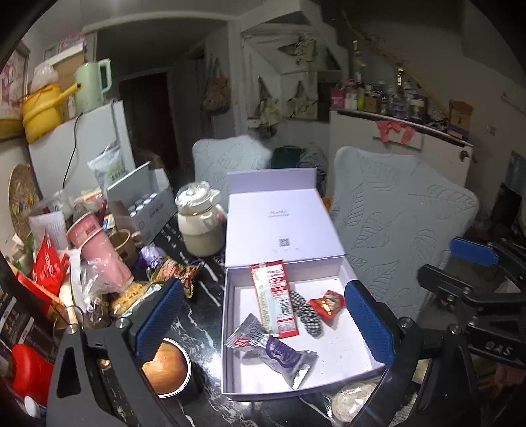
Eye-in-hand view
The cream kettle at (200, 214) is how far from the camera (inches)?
15.6 inches
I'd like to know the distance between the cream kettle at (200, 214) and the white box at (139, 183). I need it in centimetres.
30.3 centimetres
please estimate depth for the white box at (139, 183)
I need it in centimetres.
53.2 centimetres
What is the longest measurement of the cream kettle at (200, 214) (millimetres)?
166 millimetres
